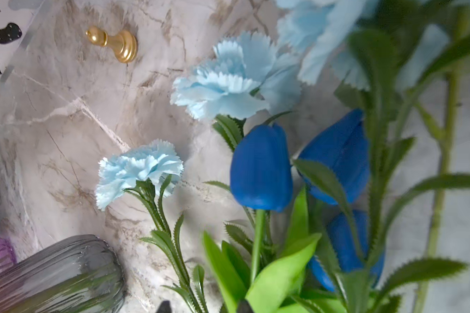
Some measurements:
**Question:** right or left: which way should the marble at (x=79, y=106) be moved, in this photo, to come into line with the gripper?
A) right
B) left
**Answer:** A)

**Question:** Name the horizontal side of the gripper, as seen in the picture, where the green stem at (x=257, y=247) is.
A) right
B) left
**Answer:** A)

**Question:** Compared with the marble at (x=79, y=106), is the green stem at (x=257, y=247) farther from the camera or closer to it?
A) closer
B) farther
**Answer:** A)

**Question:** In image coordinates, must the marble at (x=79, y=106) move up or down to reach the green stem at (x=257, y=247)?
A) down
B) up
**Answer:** A)

